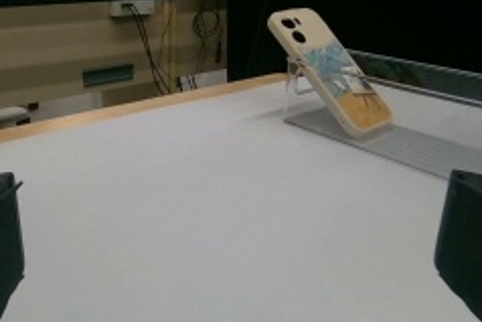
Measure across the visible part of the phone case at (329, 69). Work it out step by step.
Real span ≈ 16.9 cm
Edges: (286, 11), (376, 131)
Apparent span = √((376 − 286)² + (131 − 11)²) = 150 px
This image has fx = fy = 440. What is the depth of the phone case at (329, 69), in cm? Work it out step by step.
Depth = focal length × real span / apparent span = 440 × 16.9 / 150 = 49.6 cm
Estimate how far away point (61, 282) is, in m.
0.255
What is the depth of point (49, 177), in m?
0.378
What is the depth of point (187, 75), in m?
1.878
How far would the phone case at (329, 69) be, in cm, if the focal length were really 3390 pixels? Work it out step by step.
Depth = focal length × real span / apparent span = 3390 × 16.9 / 150 = 381.9 cm
